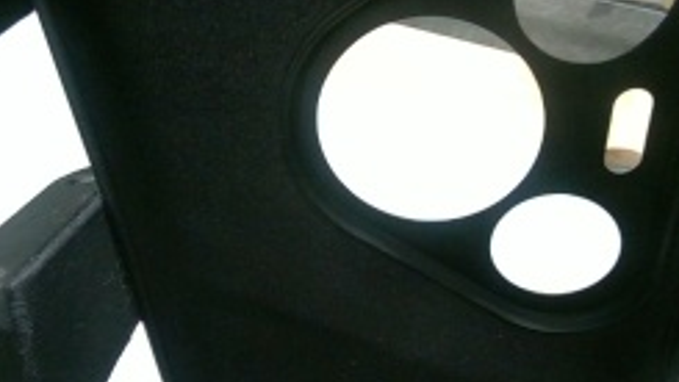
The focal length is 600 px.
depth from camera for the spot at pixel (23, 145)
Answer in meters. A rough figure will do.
The spot at pixel (23, 145) sits about 0.47 meters away.
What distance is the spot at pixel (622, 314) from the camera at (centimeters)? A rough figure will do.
7 centimeters or so.
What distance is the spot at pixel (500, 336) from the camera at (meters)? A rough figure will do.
0.08 meters.
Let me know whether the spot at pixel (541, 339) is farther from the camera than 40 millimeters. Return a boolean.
True
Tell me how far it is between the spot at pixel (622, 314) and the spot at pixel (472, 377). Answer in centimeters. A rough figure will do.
It's about 2 centimeters.
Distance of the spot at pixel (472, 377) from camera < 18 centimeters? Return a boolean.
True
